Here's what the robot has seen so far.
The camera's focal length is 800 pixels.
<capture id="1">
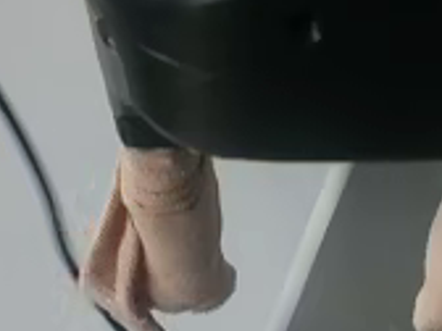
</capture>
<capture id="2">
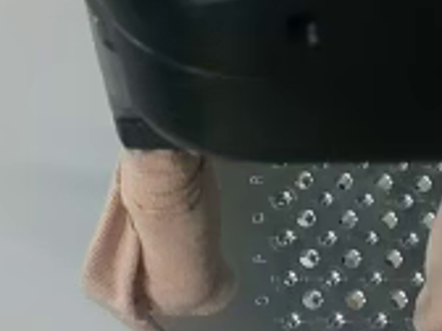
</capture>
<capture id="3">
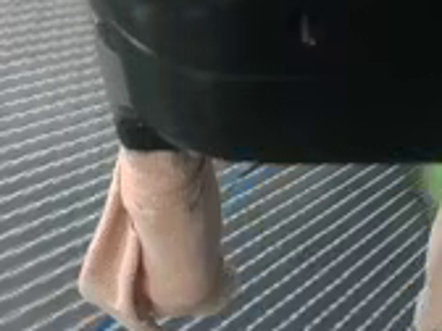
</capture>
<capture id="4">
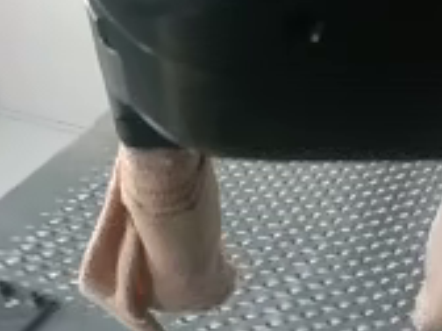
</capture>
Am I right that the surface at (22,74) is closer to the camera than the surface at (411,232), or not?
no
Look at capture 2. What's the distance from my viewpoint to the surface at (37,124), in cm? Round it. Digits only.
40
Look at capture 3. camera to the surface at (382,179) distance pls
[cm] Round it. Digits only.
81
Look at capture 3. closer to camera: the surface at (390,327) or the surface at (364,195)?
surface at (390,327)
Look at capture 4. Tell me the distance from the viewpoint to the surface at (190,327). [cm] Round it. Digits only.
58
